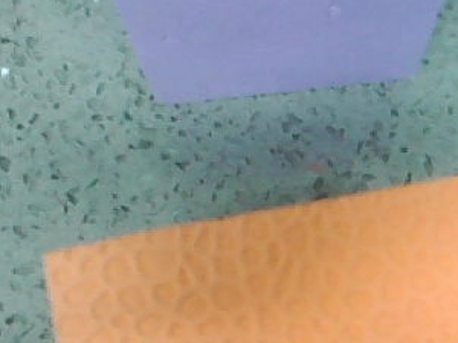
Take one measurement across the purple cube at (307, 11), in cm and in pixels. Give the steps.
Actual size ≈ 5.9 cm
Edge pixels: (121, 11), (437, 11)
Size in the image = 437 - 121 = 316 px
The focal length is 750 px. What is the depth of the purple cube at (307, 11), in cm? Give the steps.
Depth = focal length × actual size / size in the image = 750 × 5.9 / 316 = 14.0 cm
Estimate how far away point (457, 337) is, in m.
0.096
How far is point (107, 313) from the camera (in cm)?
9.4
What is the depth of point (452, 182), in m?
0.101
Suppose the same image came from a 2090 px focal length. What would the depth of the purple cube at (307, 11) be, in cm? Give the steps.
Depth = focal length × actual size / size in the image = 2090 × 5.9 / 316 = 39.0 cm
